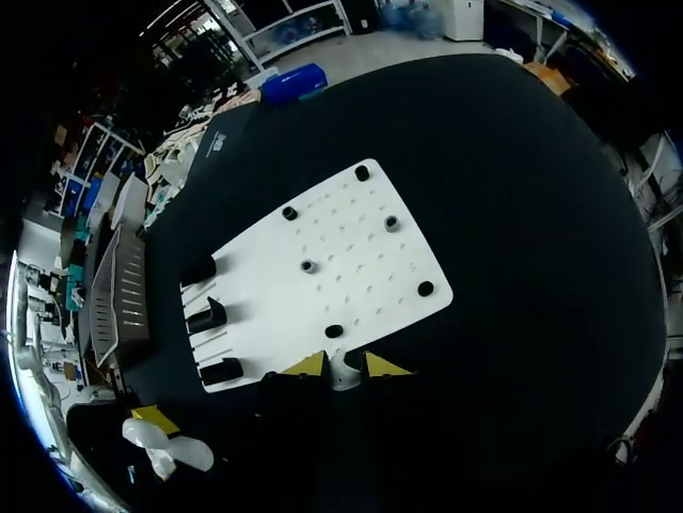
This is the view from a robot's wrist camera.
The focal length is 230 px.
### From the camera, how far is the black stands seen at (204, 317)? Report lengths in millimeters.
201mm

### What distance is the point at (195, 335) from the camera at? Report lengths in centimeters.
23.2cm

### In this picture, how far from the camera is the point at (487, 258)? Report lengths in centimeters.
16.7cm

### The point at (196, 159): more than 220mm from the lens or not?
yep

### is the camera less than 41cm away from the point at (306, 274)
yep

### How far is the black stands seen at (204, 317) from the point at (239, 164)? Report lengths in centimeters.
22.1cm

